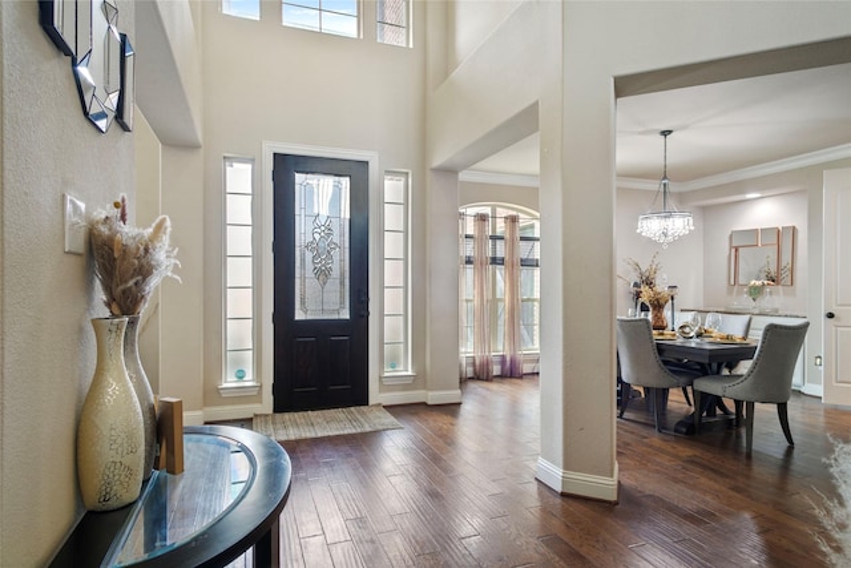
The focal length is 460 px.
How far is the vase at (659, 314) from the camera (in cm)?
474.2
